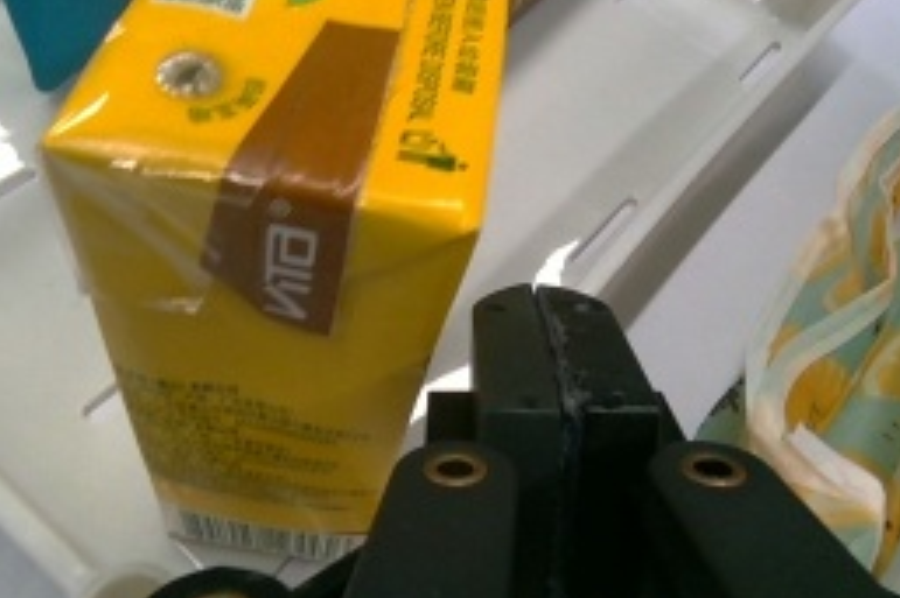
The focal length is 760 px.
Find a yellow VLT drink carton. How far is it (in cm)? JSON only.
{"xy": [264, 148], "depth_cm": 7.1}
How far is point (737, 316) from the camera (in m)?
0.217
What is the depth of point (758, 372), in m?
0.149
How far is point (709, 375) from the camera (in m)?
0.205
